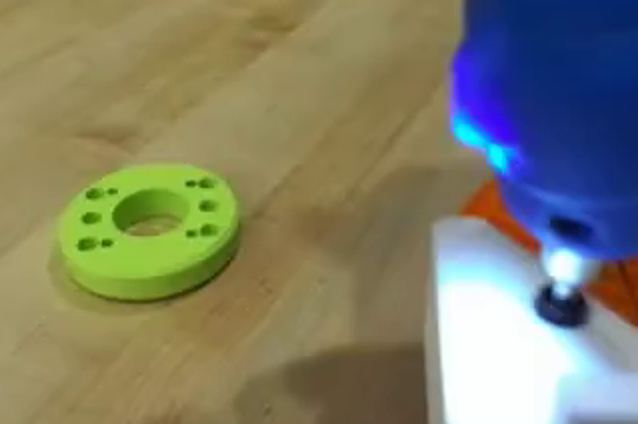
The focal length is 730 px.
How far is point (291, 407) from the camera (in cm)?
31.2
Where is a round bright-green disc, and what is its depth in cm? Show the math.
Location: (129, 267)
Edge pixels: (59, 232), (237, 232)
Size in the image = 237 − 59 = 178 px
Actual size ≈ 8.6 cm
Depth = focal length × actual size ÷ size in the image = 730 × 8.6 ÷ 178 = 35.3 cm
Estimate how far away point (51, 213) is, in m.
0.398
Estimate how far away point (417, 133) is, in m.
0.488
